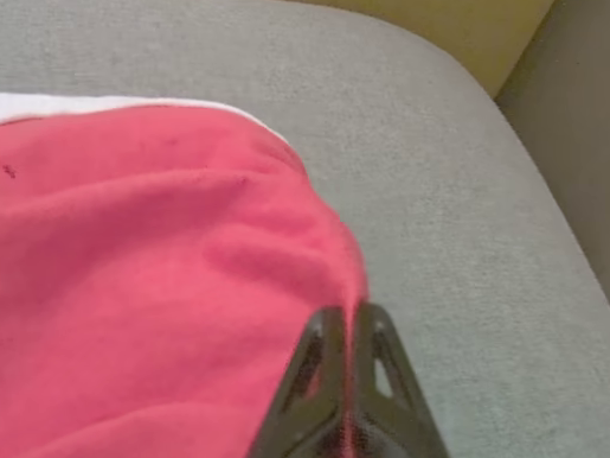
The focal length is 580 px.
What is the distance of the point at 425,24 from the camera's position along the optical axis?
42.8 cm

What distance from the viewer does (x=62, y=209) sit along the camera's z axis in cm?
17.1

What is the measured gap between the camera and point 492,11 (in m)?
0.433

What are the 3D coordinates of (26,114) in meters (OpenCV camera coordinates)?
(-0.095, -0.039, 0.211)

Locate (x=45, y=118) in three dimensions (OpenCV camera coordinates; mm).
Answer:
(-87, -37, 207)

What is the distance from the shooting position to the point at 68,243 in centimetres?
17.0

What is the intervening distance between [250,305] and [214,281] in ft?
0.048

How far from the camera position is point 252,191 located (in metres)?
0.176

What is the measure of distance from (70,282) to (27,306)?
1.3cm

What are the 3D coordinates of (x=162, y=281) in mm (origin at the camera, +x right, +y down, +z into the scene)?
(-39, 15, 166)

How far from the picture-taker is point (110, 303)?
16.3cm

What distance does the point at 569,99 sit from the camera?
48.1 centimetres

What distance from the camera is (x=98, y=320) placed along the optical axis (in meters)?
0.160

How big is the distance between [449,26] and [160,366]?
1.210ft

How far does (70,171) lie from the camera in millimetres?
189
